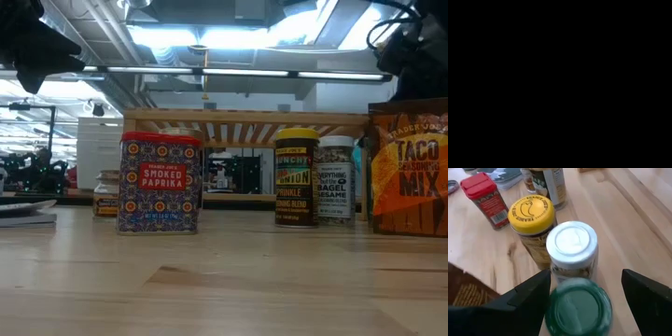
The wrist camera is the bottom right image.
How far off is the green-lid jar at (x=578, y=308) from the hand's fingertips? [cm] It measures 3.0 centimeters.
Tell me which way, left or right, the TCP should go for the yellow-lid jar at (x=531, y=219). Left for the yellow-lid jar at (x=531, y=219).
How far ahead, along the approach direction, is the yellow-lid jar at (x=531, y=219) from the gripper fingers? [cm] About 5.5 centimeters along the axis.
